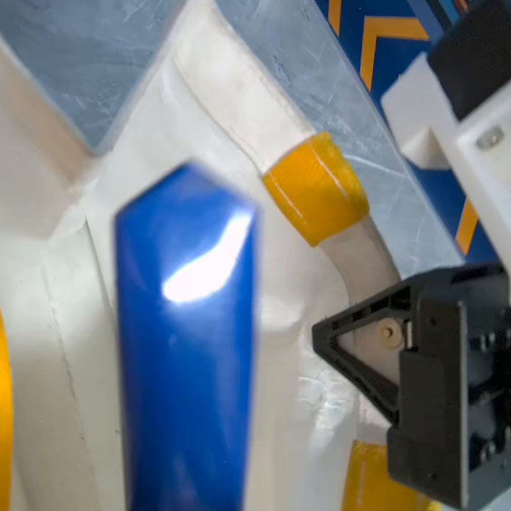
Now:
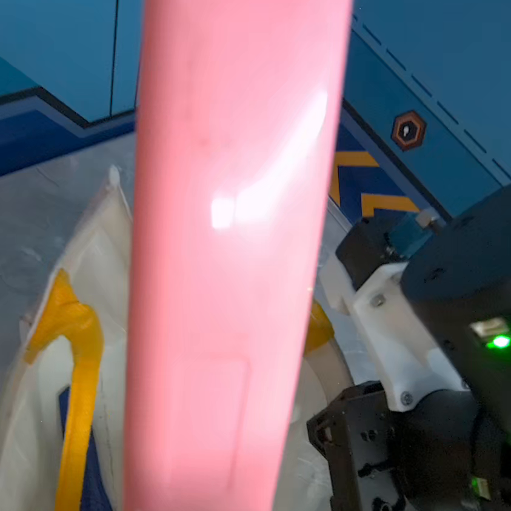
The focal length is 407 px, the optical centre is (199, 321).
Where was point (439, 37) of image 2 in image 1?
out of view
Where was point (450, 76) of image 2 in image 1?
out of view
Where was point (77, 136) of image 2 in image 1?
out of view
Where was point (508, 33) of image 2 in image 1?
out of view
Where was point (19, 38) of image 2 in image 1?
out of view
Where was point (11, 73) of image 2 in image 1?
out of view
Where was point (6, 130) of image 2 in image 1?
out of view
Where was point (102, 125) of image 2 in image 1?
out of view
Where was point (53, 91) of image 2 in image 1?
out of view
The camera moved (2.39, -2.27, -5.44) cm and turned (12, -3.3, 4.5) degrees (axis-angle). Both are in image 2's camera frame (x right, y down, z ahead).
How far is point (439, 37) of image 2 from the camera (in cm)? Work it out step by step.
In image 1: out of view, so can't triangulate
Depth by eye ≈ 45.4 cm
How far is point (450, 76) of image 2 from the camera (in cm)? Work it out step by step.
In image 1: out of view, so can't triangulate
Depth by eye ≈ 46.2 cm
